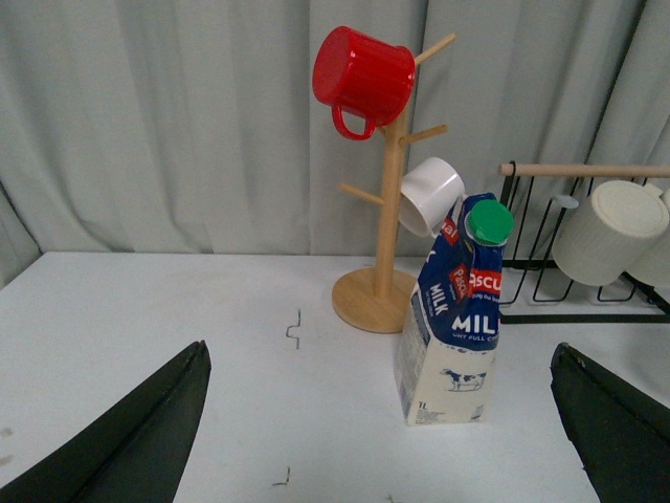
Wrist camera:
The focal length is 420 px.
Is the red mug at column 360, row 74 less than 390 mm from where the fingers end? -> yes
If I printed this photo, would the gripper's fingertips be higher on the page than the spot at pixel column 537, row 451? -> yes
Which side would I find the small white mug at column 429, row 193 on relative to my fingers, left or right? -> right
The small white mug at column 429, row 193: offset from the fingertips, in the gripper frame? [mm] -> right by 94 mm, then down by 95 mm, then forward by 346 mm
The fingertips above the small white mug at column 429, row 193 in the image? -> no
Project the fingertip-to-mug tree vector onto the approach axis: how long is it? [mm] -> 338 mm
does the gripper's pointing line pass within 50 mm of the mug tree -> no
